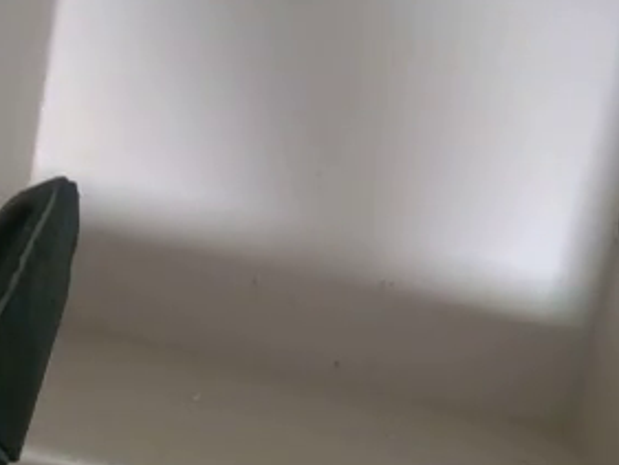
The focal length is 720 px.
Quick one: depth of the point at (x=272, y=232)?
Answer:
39.2 centimeters from the camera.
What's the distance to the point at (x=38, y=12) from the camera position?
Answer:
About 34.3 centimeters from the camera.
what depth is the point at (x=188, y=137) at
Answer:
The camera is 38.0 centimeters from the point at (x=188, y=137).
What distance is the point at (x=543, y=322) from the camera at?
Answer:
It's 39.9 centimeters away.
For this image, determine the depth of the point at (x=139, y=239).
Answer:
Looks like 39.3 centimeters.
